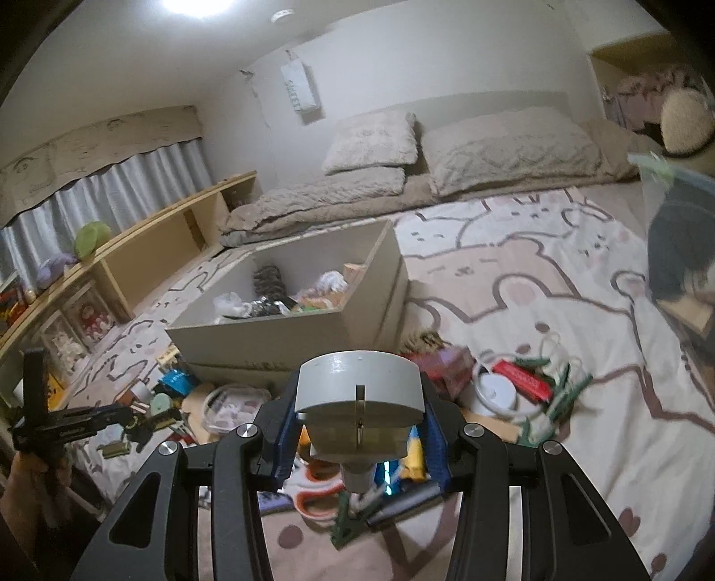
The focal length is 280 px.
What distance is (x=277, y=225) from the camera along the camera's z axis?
1.022 metres

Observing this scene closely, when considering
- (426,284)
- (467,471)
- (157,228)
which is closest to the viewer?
(467,471)

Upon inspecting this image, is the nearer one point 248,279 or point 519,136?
point 248,279

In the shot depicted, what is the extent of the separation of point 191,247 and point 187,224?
0.128 metres

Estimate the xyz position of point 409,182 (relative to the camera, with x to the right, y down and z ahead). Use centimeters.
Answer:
(17.6, -45.1, 91.0)

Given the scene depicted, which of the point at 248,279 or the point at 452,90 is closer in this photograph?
the point at 248,279

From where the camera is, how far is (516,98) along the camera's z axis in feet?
2.760

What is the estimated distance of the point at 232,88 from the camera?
1075mm

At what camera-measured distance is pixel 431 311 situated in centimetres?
38.8

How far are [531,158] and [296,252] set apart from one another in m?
0.807

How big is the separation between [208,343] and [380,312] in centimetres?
22.3

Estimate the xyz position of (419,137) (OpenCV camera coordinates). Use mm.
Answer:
(269, -781, 1072)

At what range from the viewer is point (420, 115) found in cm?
102.7

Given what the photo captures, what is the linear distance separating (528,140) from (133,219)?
1694mm

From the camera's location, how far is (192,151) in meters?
1.243

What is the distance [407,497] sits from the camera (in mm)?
173

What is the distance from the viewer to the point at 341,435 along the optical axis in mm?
94
